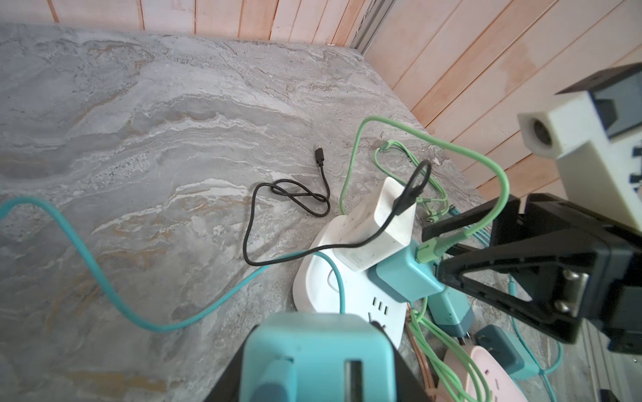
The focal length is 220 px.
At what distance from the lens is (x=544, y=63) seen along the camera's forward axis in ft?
1.38

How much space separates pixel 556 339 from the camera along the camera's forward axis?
0.14 m

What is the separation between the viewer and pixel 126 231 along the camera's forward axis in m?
0.16

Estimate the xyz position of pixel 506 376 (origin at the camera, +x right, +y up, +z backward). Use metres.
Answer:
(0.187, -0.156, -0.220)

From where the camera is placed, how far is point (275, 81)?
32.5 cm

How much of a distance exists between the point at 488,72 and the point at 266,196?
21.33 inches

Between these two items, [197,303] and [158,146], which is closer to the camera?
[197,303]

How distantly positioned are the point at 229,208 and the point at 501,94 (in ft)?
1.92

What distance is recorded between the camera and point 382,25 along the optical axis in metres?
0.55

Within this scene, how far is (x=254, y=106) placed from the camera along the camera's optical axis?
0.28 meters

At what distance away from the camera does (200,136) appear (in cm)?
22.2

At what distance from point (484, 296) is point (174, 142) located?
27.8cm

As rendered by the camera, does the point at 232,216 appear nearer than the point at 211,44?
Yes

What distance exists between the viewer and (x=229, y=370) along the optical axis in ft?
0.23

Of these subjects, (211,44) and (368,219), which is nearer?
(368,219)

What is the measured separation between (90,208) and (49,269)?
0.131 ft

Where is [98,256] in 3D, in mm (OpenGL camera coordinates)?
(-139, -30, -144)
